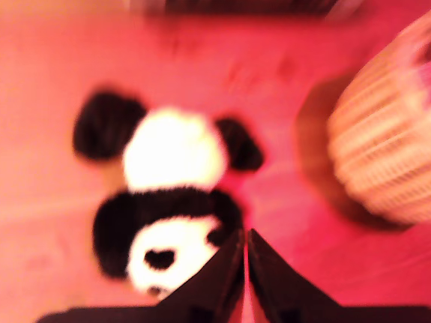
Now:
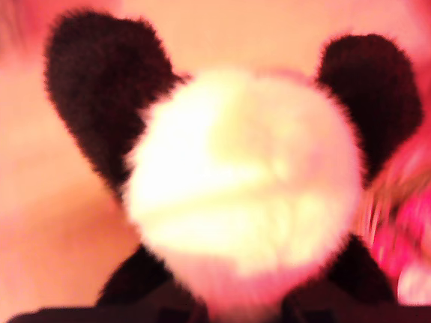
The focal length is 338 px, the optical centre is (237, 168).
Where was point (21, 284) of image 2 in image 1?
[31, 57]
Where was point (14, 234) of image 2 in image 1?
[34, 11]
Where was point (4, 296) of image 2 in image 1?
[9, 62]
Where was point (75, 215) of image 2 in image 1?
[102, 14]
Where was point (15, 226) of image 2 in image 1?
[37, 4]
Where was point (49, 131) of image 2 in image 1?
out of view
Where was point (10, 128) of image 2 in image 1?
out of view
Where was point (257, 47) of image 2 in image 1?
out of view
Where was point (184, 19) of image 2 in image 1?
out of view
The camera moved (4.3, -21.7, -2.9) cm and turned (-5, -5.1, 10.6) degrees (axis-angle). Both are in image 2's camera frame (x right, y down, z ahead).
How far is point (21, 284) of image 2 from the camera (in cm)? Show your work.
In image 1: (31, 57)
Lens distortion: small
With the camera's turn undone = (31, 57) rotated by (5, 5.1, -10.6) degrees = (46, 67)
Disparity in y = 67 − 284 = -217 px
Pixels from centre = 67 − 168 = -101 px
Depth = (focal length × move down − pixels from centre × move ahead) / disparity = (338 × (-21.7) − (-101) × (-2.9)) / (-217) = (-7334.6 − 292.9) / (-217) = -7627.5 / (-217) = 35.1 cm
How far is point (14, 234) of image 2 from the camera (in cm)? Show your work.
In image 1: (34, 11)
Lens distortion: small
With the camera's turn undone = (34, 11) rotated by (5, 5.1, -10.6) degrees = (39, 21)
Disparity in y = 21 − 234 = -213 px
Pixels from centre = 21 − 168 = -147 px
Depth = (focal length × move down − pixels from centre × move ahead) / disparity = (338 × (-21.7) − (-147) × (-2.9)) / (-213) = (-7334.6 − 426.3) / (-213) = -7760.9 / (-213) = 36.4 cm
